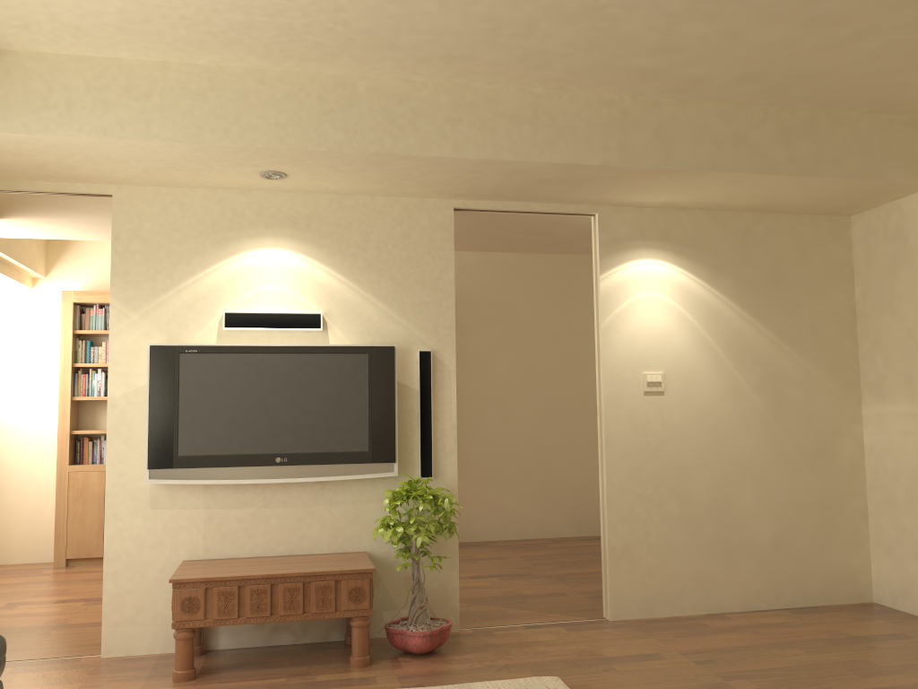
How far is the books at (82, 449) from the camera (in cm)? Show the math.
Endpoints: (83, 437), (83, 464)
Real size ≈ 24.7 cm
Apparent size = 464 - 437 = 27 px
Focal length ≈ 800 px
Depth = focal length * real size / apparent size = 800 * 24.7 / 27 = 731.9 cm
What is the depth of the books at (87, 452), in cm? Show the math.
Endpoints: (88, 437), (87, 464)
Real size ≈ 25.0 cm
Apparent size = sqrt((88 - 87)^2 + (464 - 437)^2) = 27 px
Depth = focal length * real size / apparent size = 800 * 25.0 / 27 = 740.7 cm
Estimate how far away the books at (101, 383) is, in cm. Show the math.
Endpoints: (102, 369), (101, 396)
Real size ≈ 25.3 cm
Apparent size = sqrt((102 - 101)^2 + (396 - 369)^2) = 27 px
Depth = focal length * real size / apparent size = 800 * 25.3 / 27 = 749.6 cm
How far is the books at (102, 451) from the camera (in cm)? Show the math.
Endpoints: (102, 436), (101, 464)
Real size ≈ 25.4 cm
Apparent size = sqrt((102 - 101)^2 + (464 - 436)^2) = 28 px
Depth = focal length * real size / apparent size = 800 * 25.4 / 28 = 725.7 cm
